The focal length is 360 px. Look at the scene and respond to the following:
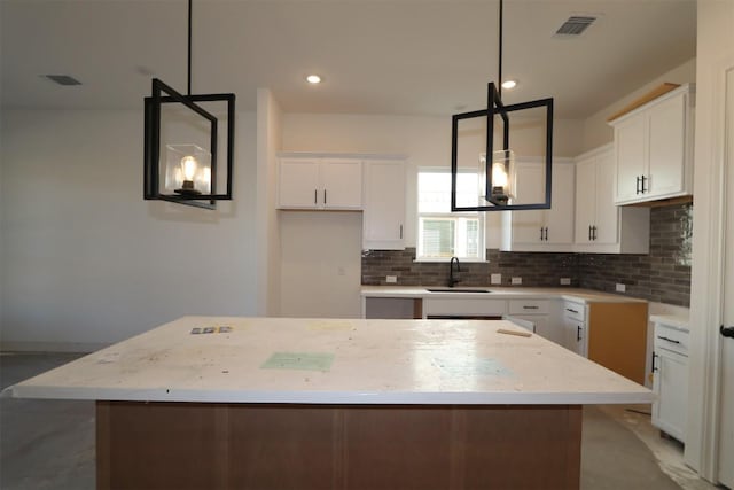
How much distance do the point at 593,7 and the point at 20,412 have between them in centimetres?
507

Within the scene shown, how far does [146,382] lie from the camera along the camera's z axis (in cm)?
119

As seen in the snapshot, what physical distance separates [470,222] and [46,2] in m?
4.14

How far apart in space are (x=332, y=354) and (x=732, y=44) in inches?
106

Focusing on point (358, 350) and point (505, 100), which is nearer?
point (358, 350)

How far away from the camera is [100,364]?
1.37 metres

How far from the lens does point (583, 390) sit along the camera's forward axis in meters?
1.17

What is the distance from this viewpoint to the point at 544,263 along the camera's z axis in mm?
4312

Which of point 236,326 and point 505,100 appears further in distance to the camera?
point 505,100

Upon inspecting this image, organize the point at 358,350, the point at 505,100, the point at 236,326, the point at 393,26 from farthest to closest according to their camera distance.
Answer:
the point at 505,100 > the point at 393,26 > the point at 236,326 > the point at 358,350

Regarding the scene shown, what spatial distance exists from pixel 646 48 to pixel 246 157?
3922mm

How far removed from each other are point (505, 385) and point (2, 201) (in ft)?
19.0

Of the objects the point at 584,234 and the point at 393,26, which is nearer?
the point at 393,26

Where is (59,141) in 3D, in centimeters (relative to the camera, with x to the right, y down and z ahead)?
(-366, -123, 432)

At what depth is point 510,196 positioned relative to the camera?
1.68 m

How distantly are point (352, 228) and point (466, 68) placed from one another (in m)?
2.05

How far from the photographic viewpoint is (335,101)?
3.91 m

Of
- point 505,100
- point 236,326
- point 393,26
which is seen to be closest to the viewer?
point 236,326

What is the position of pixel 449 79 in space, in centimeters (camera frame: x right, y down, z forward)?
(76, -153, 337)

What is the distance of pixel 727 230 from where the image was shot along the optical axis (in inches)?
79.4

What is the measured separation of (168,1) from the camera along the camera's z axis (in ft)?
7.84

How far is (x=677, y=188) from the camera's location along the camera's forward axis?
2572mm

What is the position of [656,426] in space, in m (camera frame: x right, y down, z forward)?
(2.06, 1.29, 2.59)
